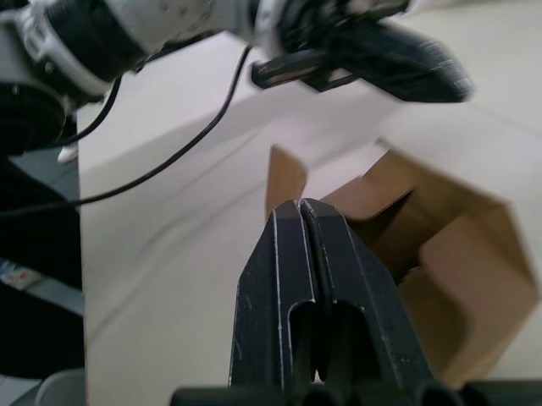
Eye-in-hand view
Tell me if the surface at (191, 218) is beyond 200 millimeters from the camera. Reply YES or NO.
YES.
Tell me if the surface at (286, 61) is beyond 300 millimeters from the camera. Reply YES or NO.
NO.
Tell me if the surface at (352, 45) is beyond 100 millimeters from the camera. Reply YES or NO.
YES.
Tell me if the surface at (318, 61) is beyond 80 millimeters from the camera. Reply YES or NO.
YES.
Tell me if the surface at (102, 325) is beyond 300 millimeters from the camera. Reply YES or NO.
NO.
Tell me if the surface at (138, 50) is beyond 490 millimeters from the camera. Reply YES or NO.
NO.
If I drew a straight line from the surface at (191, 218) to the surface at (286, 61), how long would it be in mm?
168 millimeters.
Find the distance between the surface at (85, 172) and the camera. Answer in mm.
399 millimeters.
